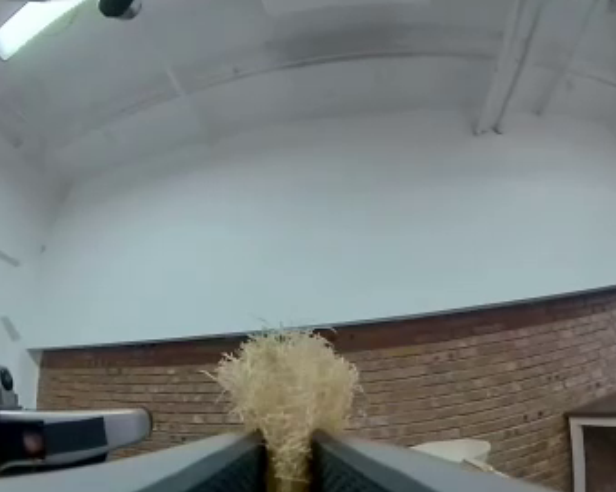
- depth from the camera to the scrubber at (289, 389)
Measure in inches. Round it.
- 3 inches
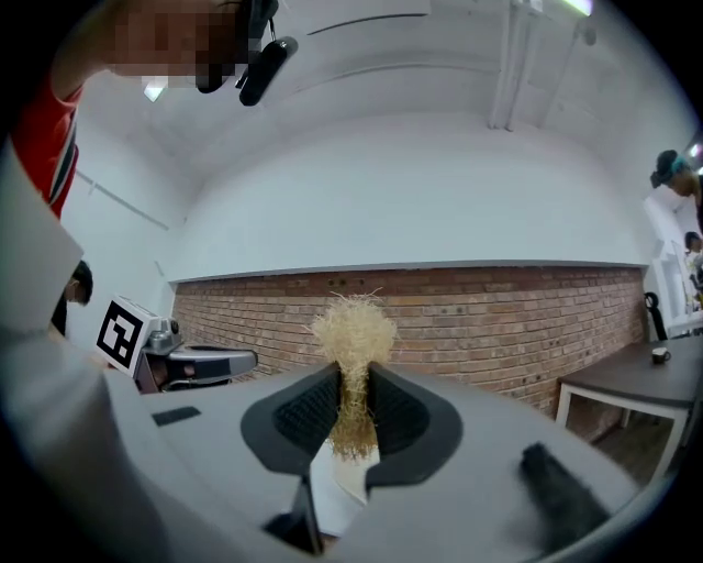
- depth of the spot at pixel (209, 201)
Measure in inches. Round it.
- 67 inches
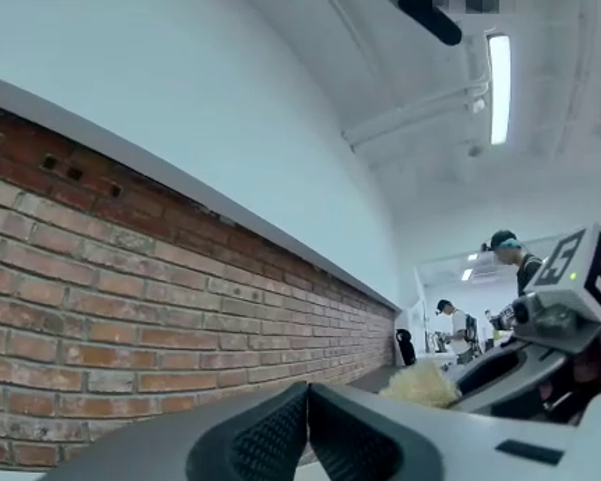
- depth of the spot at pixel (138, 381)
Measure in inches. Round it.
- 15 inches
